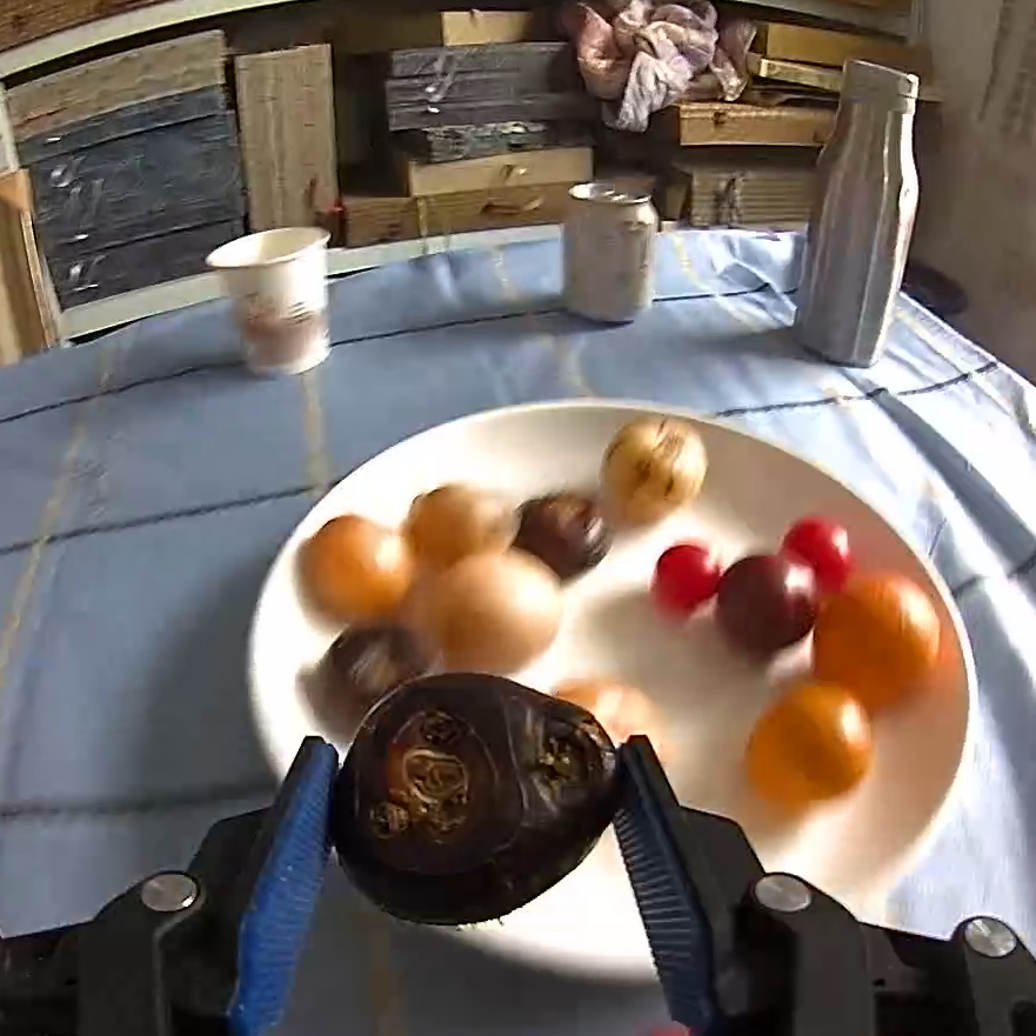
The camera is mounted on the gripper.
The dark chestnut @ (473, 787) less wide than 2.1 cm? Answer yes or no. no
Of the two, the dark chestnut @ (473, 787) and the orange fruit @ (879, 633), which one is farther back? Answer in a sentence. Comparing the orange fruit @ (879, 633) and the dark chestnut @ (473, 787), the more distant object is the orange fruit.
